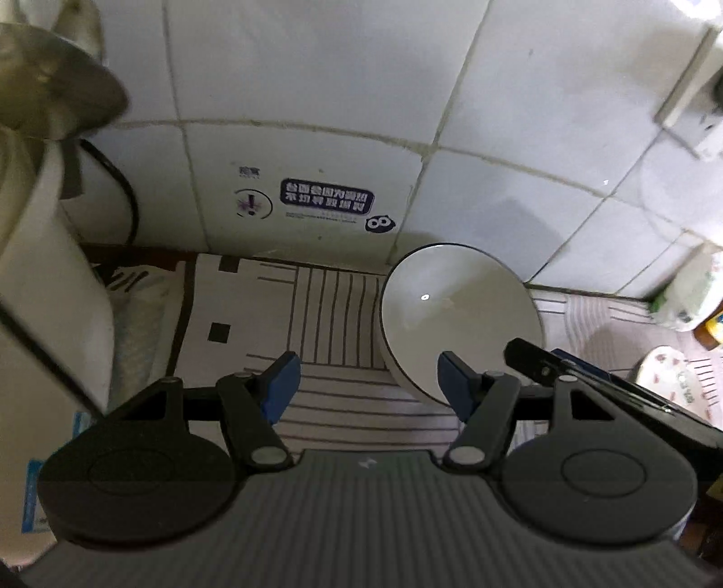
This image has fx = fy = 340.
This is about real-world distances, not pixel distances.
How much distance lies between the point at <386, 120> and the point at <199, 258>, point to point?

Around 17.6 centimeters.

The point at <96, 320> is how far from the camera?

Around 16.5 centimeters.

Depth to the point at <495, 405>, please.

Around 7.9 centimeters.

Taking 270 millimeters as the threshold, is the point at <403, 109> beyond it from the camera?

No.

